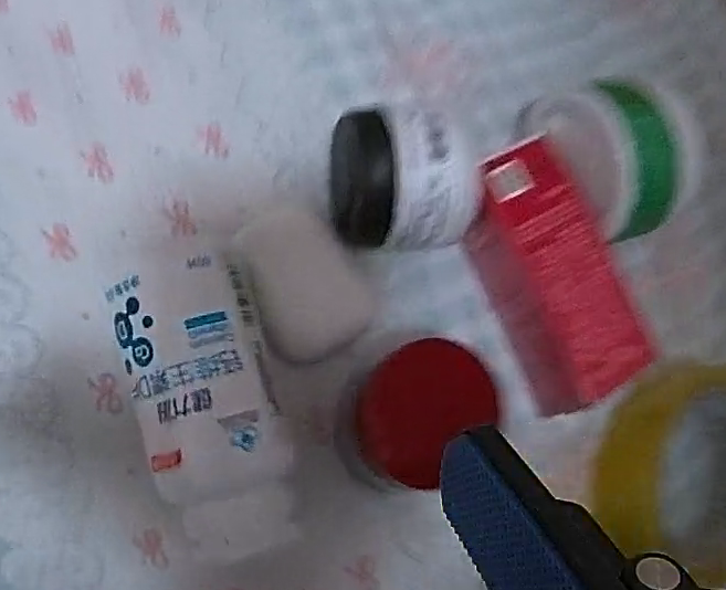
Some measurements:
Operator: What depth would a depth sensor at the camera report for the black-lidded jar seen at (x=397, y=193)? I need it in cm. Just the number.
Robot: 22.4
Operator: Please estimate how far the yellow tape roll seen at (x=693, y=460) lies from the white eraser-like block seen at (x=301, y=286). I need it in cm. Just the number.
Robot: 19.7
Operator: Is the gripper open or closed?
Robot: Can't tell, only one jaw is visible.
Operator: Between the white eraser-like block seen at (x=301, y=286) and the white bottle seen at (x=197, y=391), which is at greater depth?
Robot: white eraser-like block
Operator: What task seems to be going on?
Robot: The gripper seems to be moving in to pick up one of the scattered items, though which one isn't certain.
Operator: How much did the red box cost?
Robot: Can't tell from the photo.
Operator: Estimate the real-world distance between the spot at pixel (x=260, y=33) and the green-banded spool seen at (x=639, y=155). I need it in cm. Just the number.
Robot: 16.4
